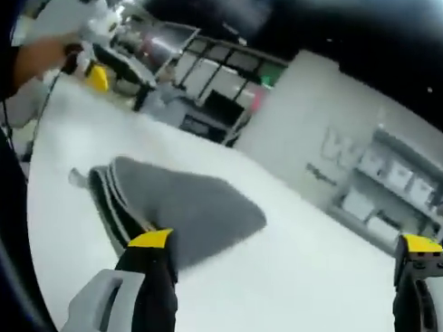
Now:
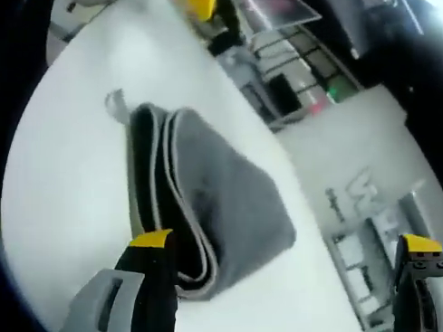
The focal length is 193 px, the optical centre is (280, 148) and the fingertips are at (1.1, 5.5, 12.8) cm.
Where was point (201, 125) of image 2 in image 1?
[132, 163]
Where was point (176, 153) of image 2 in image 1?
[119, 187]
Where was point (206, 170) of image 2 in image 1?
[146, 191]
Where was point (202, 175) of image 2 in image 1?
[144, 195]
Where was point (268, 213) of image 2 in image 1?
[225, 205]
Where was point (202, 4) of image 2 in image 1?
[99, 83]
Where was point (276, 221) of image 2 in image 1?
[239, 209]
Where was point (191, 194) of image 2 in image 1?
[143, 211]
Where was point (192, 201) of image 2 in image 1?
[145, 215]
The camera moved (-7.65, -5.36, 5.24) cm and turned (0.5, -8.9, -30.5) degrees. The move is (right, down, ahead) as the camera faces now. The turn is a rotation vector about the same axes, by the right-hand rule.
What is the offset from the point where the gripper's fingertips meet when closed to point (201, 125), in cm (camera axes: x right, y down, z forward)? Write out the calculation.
Match in image 1: (132, 163)
Lens distortion: too large to triangulate
Depth by eye ≈ 20.9 cm
Right of the camera ≈ -9.2 cm
Down from the camera ≈ -2.8 cm
From the fingertips = (right, down, depth) − fingertips = (-9.2, -2.8, 20.9) − (1.1, 5.5, 12.8) = (-10.3, -8.3, 8.1) cm
Between the fingers? no
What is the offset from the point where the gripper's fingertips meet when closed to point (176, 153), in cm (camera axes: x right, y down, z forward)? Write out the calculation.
Match in image 1: (119, 187)
Lens distortion: too large to triangulate
Depth by eye ≈ 14.4 cm
Right of the camera ≈ -8.8 cm
Down from the camera ≈ 0.4 cm
From the fingertips = (right, down, depth) − fingertips = (-8.8, 0.4, 14.4) − (1.1, 5.5, 12.8) = (-9.9, -5.1, 1.6) cm
Between the fingers? no
